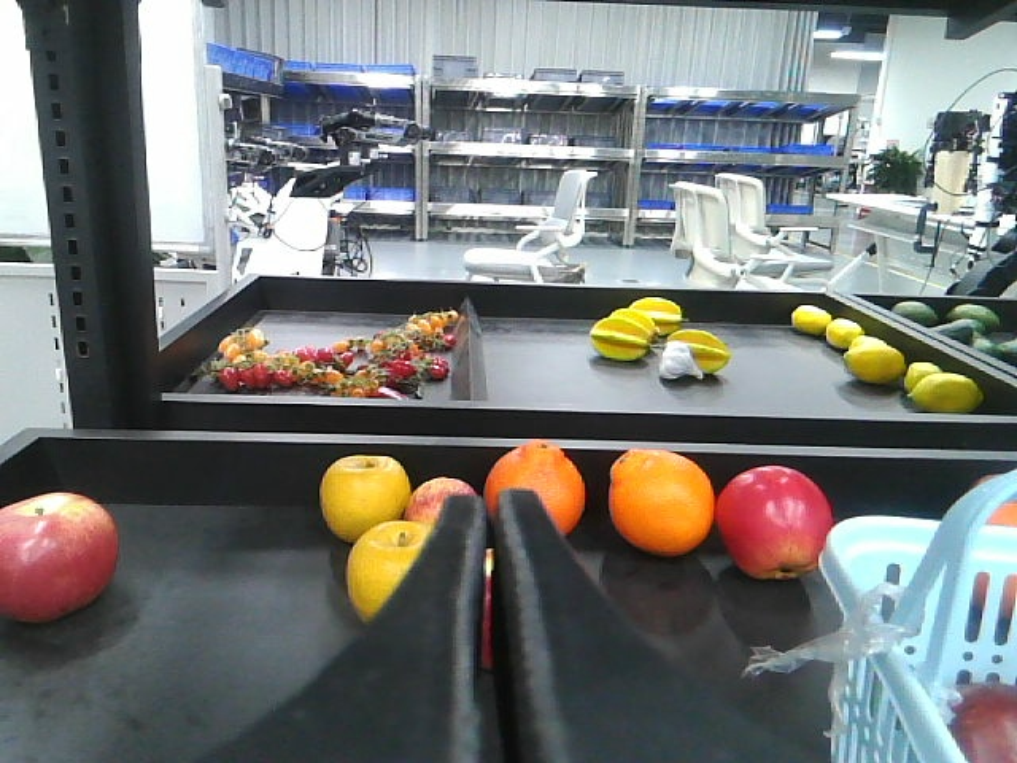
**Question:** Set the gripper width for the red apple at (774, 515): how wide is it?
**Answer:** around 0.089 metres

